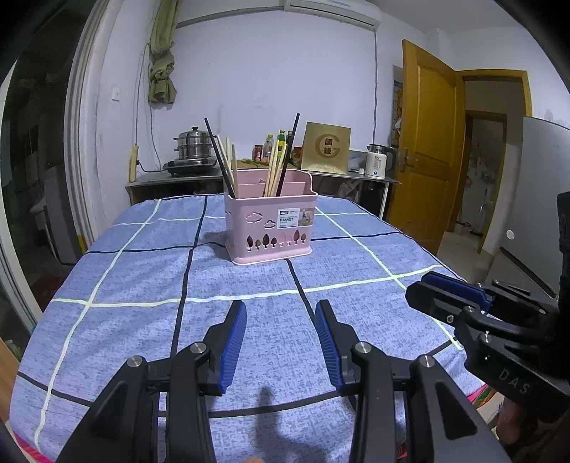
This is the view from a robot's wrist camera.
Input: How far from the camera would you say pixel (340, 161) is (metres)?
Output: Around 1.266 metres.
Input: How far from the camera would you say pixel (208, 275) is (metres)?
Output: Around 0.313 metres.
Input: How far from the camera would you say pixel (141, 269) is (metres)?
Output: Around 0.308 metres.
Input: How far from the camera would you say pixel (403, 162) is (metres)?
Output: Around 1.356 metres.
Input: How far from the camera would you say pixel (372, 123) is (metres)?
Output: Around 1.550 metres.
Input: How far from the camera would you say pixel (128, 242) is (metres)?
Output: Around 0.389 metres.
